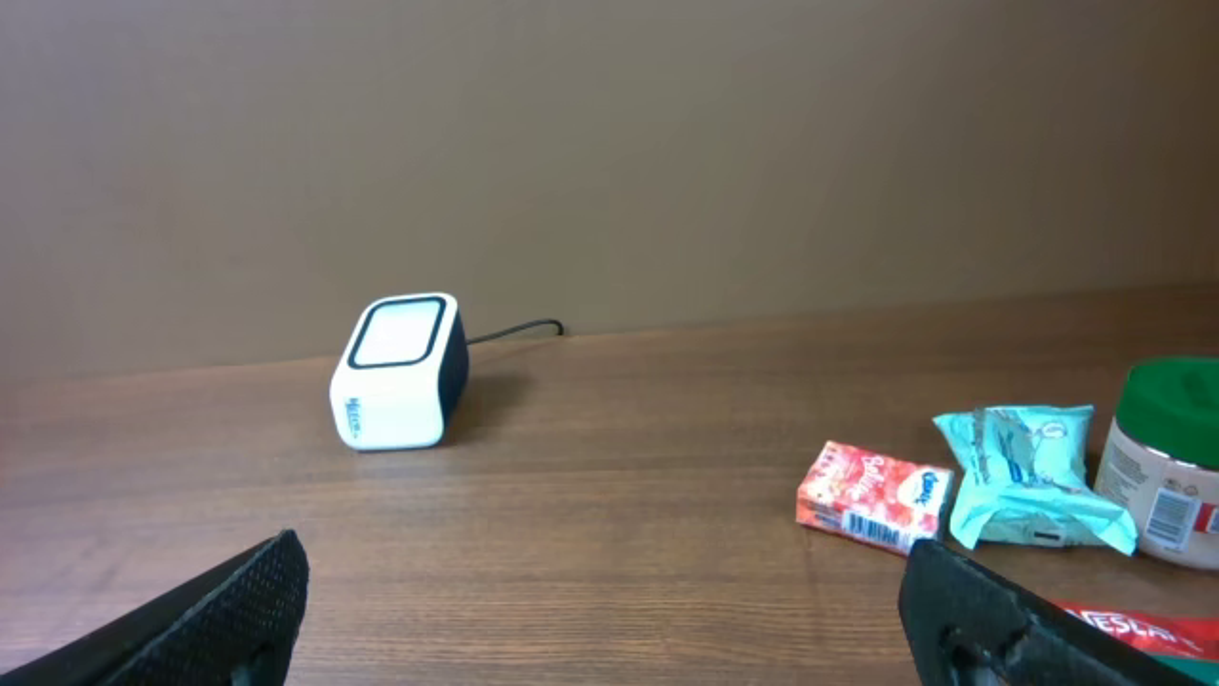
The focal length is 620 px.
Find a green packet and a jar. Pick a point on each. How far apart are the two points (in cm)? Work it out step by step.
Green packet: pixel (1025, 502), depth ≈ 30.4 cm
Jar: pixel (1157, 477), depth ≈ 29.0 cm
Gap in the image plane ≈ 5.5 cm
Depth gap = 30.4 - 29.0 = 1.4 cm
Total distance = √(gap in the image plane² + depth gap²) = √(5.5² + 1.4²) = 5.7 cm
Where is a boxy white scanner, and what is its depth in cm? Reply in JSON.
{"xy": [404, 364], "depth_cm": 48.4}
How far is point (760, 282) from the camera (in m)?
0.609
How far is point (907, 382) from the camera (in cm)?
48.5
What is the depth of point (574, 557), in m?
0.362
